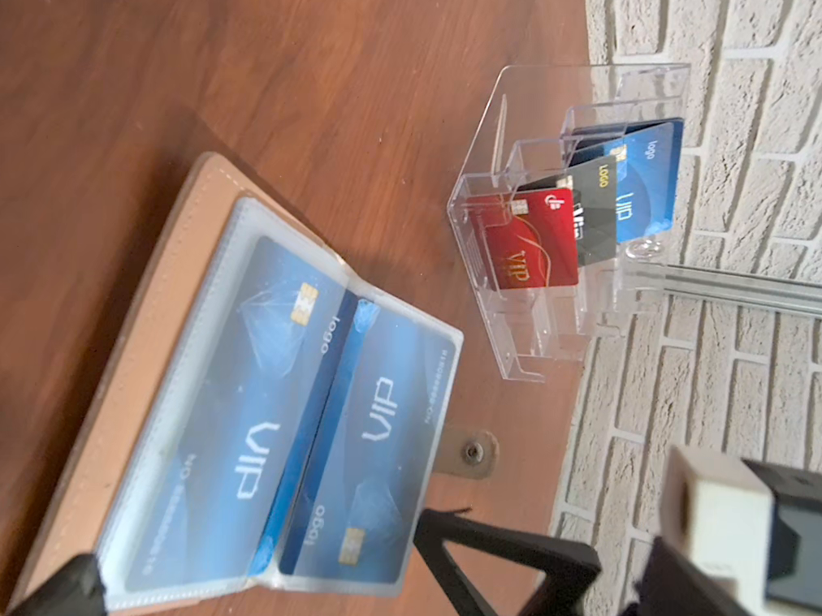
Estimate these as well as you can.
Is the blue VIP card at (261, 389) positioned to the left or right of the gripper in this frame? To center on the blue VIP card at (261, 389), the arm must translate left.
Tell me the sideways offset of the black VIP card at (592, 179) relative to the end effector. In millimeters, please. Measured sideways from the fingers, the position of the black VIP card at (592, 179) is 117 mm to the right.
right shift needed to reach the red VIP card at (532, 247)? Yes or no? yes
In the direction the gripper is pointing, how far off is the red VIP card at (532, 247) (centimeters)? For the fingertips to be even with the red VIP card at (532, 247), the arm must advance 22.4 cm.
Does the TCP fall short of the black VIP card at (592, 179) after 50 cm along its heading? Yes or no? no
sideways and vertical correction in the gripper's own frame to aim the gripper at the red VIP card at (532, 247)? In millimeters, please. In the gripper's frame, pointing the fingers straight at the red VIP card at (532, 247) calls for a shift of 91 mm to the right and 51 mm down.
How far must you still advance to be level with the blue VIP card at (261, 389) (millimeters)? In the pointing direction, the distance still to close between the jaws and the blue VIP card at (261, 389) is 60 mm.
